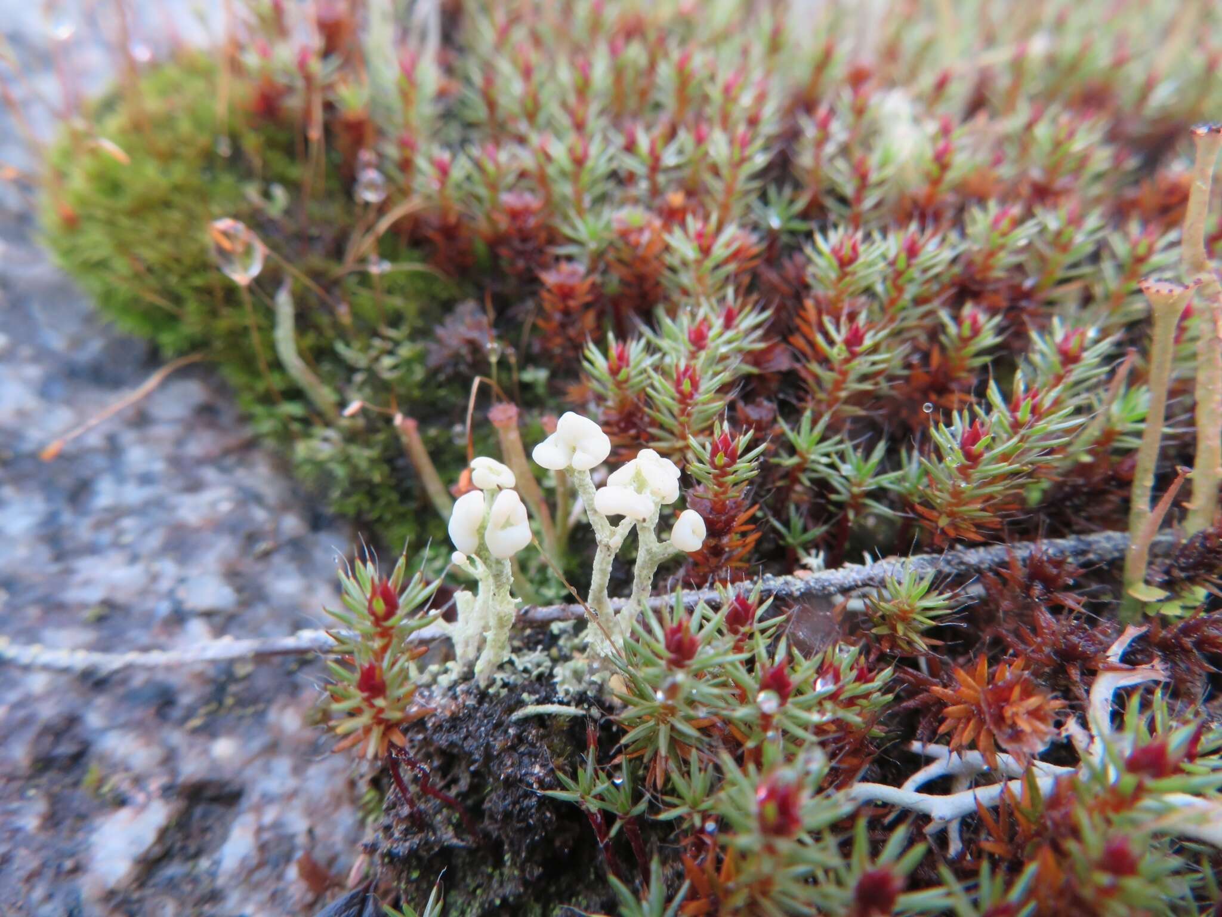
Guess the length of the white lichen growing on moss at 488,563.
1.5 centimeters.
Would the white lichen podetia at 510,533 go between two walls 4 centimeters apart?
Yes.
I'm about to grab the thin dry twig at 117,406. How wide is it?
0.1 centimeters.
